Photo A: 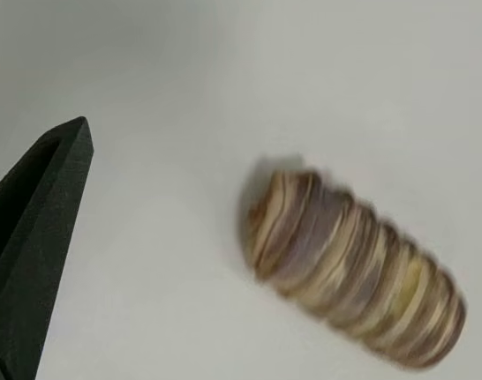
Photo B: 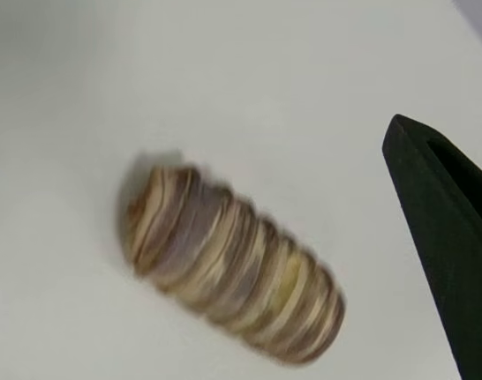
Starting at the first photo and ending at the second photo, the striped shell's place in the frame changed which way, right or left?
left
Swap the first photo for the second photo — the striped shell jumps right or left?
left
